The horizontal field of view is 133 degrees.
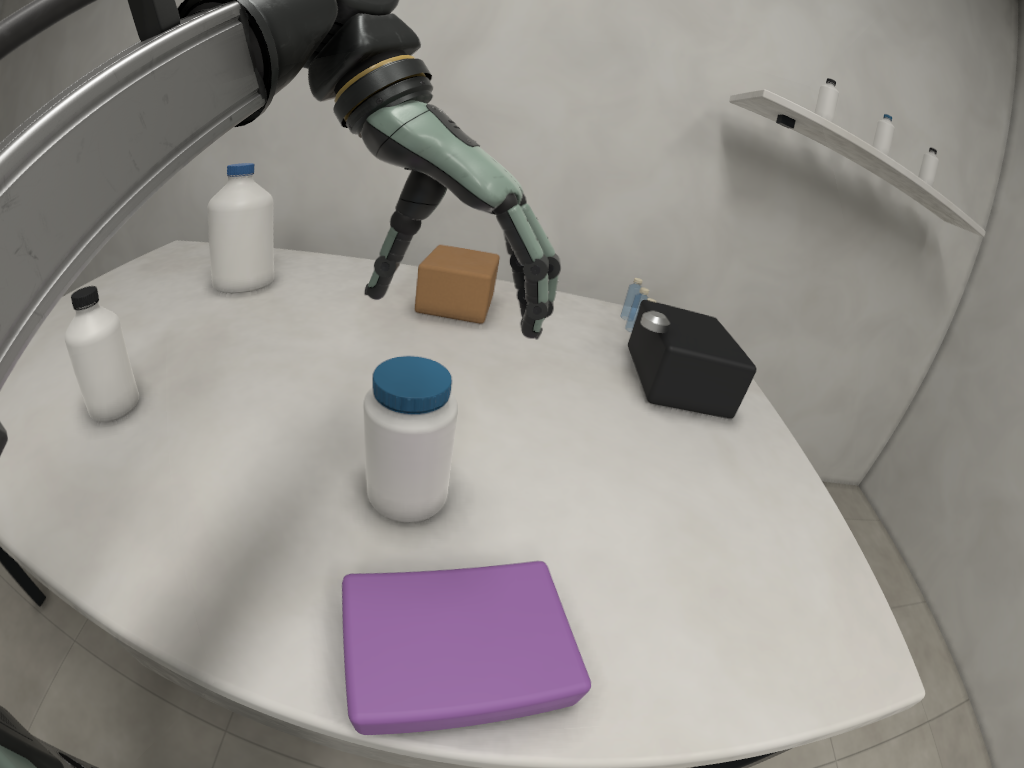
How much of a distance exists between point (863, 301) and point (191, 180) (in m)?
3.044

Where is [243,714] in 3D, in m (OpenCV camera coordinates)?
(-0.616, 0.758, 0.674)

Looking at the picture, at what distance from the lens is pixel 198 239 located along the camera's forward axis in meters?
1.582

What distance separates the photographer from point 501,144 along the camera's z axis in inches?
53.94

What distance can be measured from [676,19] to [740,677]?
5.773 feet

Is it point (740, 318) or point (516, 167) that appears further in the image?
point (740, 318)

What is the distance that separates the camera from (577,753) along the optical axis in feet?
1.030

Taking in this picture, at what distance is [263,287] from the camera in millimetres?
1069

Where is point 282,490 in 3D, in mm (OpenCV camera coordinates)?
(-310, 144, 529)

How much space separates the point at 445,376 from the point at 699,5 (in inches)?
62.36

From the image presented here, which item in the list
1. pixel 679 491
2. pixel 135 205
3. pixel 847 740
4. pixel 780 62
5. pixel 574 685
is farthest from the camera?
pixel 780 62

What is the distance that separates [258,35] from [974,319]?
272.1cm

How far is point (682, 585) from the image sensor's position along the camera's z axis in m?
0.510

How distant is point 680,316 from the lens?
990 mm

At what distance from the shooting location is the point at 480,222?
4.994 ft

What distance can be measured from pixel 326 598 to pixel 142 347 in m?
0.750

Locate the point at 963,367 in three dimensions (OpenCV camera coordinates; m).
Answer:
(2.281, -0.083, 1.384)

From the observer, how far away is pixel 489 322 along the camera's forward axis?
1097 millimetres

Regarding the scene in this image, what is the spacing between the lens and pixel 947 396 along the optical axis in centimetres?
148.0

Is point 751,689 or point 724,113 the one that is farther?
point 724,113

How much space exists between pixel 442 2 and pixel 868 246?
193.0cm

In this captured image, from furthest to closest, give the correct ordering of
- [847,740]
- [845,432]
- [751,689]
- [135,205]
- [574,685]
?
[845,432] → [847,740] → [751,689] → [574,685] → [135,205]
